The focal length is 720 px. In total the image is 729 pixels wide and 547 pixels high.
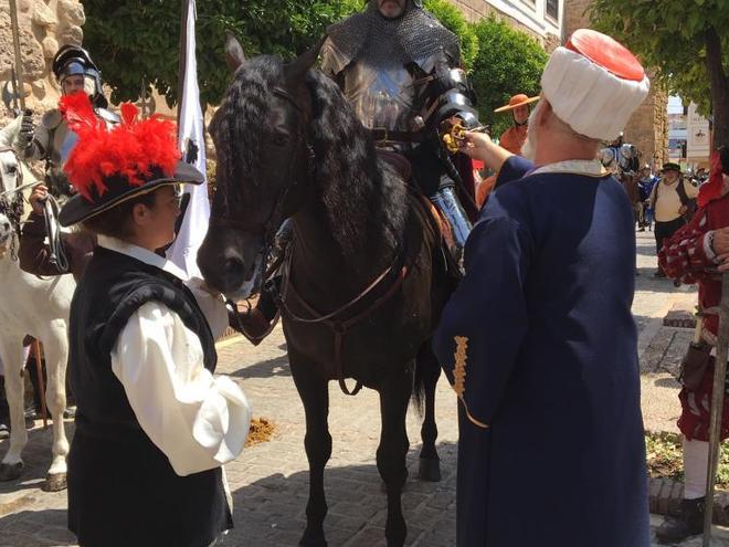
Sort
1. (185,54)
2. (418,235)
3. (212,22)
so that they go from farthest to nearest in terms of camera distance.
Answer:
(212,22) → (185,54) → (418,235)

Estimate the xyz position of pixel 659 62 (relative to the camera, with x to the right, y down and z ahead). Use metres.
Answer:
(2.82, -2.01, 6.80)

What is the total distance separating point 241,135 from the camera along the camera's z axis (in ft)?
8.27

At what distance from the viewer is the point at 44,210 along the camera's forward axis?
4326 mm

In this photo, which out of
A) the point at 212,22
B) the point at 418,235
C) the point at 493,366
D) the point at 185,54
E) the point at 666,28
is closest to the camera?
the point at 493,366

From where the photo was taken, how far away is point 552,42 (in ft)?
127

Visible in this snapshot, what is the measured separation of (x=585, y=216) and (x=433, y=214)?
183cm

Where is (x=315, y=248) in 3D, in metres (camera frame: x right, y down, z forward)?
(-0.21, -0.11, 3.13)

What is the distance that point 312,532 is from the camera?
12.0 feet

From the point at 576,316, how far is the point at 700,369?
6.96 ft

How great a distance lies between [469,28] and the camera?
2346 cm

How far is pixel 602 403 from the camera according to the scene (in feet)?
6.26

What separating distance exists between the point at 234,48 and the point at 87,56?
91.1 inches

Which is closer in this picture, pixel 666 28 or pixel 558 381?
pixel 558 381

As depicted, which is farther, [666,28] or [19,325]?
[666,28]

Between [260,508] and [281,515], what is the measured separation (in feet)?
0.52

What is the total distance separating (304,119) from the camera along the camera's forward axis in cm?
276

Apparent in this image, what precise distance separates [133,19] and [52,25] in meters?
1.76

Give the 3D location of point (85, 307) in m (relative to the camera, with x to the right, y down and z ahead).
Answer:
(-0.79, 0.10, 2.06)

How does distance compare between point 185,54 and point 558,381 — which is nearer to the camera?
point 558,381

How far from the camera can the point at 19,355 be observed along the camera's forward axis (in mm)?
4869

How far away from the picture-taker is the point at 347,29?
12.9 ft

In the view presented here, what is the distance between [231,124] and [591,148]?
4.10 feet
